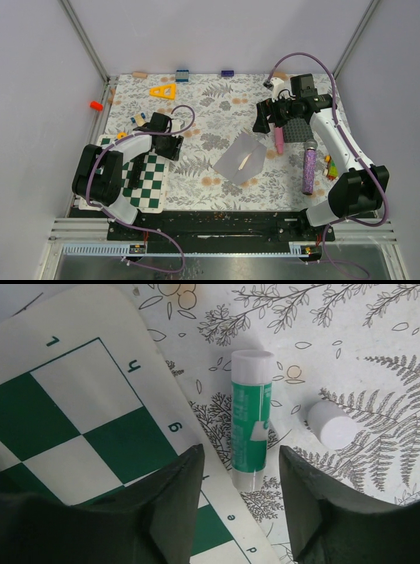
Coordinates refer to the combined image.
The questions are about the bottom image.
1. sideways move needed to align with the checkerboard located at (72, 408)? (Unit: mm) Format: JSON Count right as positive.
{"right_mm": -83}
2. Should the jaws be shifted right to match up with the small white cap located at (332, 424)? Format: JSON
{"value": true}
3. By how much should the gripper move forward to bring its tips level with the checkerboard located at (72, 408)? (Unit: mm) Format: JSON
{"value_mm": 7}
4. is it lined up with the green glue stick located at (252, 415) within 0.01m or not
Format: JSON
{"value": false}
